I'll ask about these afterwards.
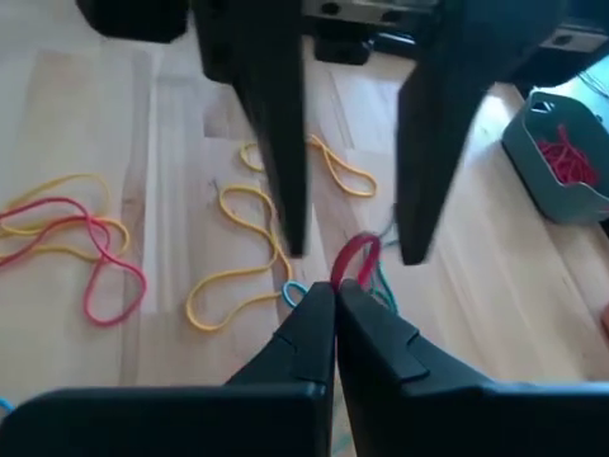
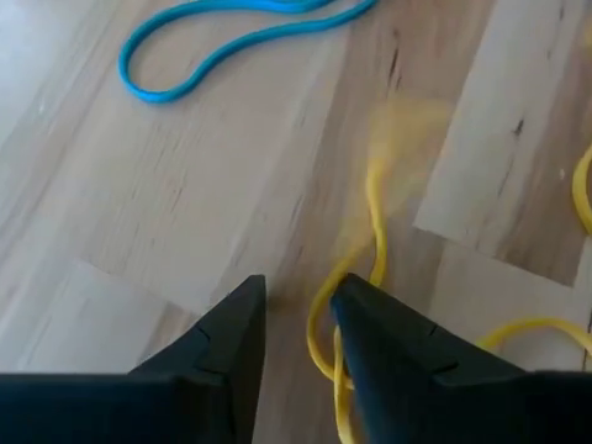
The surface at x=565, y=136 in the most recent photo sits 11 cm from the camera.
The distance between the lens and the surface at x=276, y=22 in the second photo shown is 12 cm.
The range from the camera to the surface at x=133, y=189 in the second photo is 11 cm.
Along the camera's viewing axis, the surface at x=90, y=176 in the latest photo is 11 cm out.
